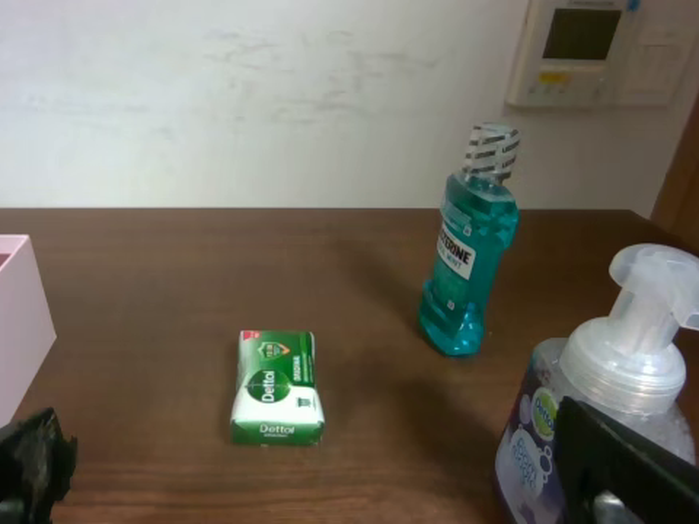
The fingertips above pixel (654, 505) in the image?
Yep.
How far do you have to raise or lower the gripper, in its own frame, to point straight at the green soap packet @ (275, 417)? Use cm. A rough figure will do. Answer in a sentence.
The gripper's vertical error to the green soap packet @ (275, 417), expressed in its own frame, is 13 cm down.
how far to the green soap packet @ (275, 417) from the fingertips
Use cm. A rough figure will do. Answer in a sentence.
Distance from the claw tips to the green soap packet @ (275, 417) is estimated at 20 cm.
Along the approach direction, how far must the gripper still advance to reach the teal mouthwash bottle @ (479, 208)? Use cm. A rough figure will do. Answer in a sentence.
Moving straight along its axis, the tool tip reaches the level of the teal mouthwash bottle @ (479, 208) after 24 cm.
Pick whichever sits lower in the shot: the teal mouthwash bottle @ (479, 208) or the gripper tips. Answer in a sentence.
In the shot, the gripper tips appear lower than the teal mouthwash bottle @ (479, 208).
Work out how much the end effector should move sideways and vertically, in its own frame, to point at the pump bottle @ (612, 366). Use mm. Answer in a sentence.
In the gripper frame, pointing the fingers straight at the pump bottle @ (612, 366) calls for a shift of 132 mm to the right and 49 mm down.
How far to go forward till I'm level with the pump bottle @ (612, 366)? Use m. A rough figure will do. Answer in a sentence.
The forward offset of the pump bottle @ (612, 366) from the gripper's fingertips along the tool axis is 0.09 m.
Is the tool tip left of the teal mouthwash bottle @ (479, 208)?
yep
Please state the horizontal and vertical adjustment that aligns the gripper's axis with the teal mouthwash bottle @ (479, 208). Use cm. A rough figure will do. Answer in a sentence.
In the tool frame, pointing the fingers straight at the teal mouthwash bottle @ (479, 208) calls for a shift of 13 cm to the right and 3 cm down.
